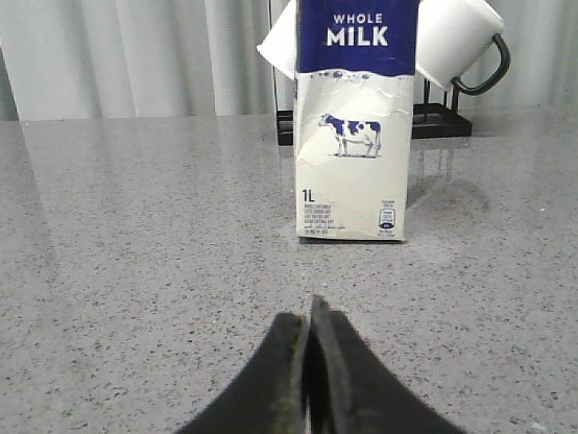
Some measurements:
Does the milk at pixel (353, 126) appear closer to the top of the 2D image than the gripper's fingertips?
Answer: yes
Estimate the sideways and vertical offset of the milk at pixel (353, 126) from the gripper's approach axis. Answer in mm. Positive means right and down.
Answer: [32, -21]
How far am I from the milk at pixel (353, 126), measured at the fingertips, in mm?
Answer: 221
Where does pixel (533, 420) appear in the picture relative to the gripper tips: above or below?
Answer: below
